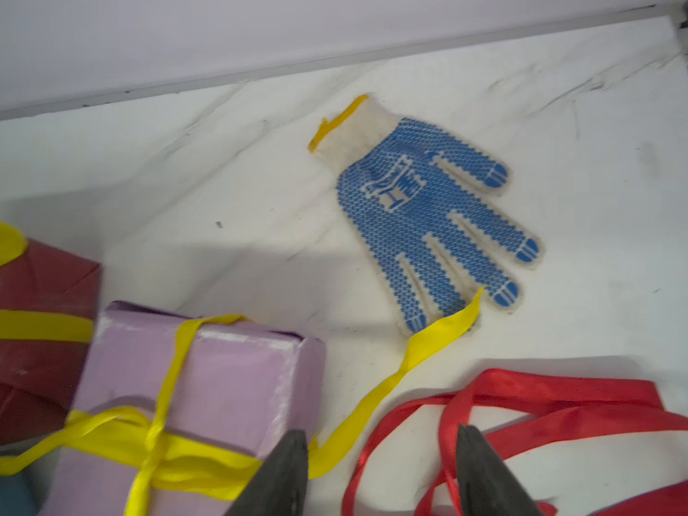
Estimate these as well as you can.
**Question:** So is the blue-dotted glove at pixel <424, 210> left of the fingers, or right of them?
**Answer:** Right

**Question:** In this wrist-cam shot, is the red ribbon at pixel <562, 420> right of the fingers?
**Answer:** Yes

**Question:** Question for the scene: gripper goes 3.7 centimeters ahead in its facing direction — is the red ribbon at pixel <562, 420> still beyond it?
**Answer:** Yes

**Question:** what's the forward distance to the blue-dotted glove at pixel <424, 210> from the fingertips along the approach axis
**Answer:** About 19.9 centimeters

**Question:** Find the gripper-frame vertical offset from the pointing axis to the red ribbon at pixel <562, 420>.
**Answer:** 9.7 centimeters down

